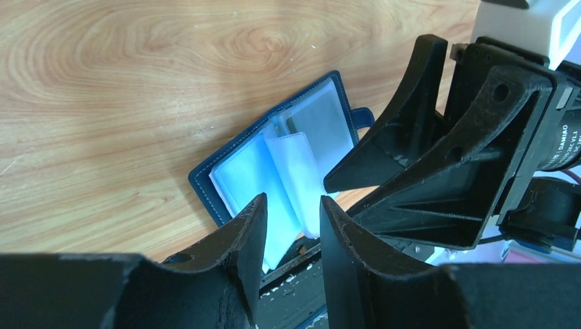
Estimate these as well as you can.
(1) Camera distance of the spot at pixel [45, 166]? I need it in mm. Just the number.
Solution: 150
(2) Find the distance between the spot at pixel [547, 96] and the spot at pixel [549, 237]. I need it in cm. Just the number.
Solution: 32.0
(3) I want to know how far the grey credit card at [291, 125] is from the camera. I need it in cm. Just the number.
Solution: 22.6
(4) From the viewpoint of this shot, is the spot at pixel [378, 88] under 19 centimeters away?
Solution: no
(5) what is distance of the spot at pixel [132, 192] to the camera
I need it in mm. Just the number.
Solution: 177
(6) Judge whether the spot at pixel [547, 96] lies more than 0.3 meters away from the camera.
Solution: no
